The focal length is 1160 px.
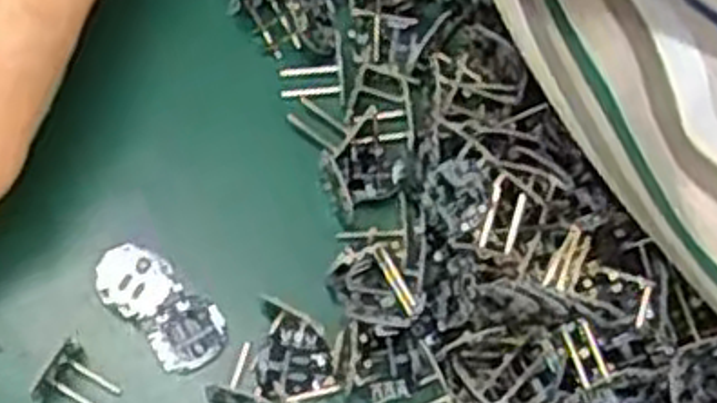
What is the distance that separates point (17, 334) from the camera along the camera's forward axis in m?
0.366

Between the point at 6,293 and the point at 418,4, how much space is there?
6.71 inches

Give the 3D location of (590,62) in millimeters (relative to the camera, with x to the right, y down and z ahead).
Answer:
(71, -43, 357)

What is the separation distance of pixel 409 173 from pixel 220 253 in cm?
6.8

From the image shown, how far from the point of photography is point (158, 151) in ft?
1.277

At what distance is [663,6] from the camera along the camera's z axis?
334 millimetres

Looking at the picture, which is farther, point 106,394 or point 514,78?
point 514,78

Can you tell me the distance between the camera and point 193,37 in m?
0.403

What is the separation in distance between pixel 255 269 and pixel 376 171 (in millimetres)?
53

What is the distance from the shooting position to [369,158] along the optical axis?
393 millimetres

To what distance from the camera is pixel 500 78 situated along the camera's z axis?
1.321ft

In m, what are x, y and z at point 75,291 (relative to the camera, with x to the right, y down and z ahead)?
(-0.092, 0.029, 0.372)

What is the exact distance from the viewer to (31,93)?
1.098 ft

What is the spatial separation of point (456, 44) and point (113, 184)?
0.129m

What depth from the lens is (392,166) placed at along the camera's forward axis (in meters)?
0.389

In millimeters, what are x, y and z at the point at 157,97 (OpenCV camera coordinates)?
(-70, -36, 396)

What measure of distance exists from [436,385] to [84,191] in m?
0.132

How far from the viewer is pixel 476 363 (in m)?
0.367

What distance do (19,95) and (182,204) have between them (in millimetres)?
73
